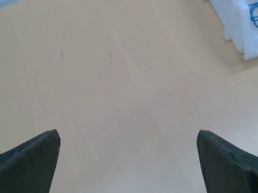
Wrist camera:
Before grasping the white bin at <233, 17>, does the gripper need to go left?
=> no
What distance along the pointing axis separates the jaws from the white bin at <233, 17>? A rough figure will do. Say it as you would aloud.
=> twenty-four centimetres
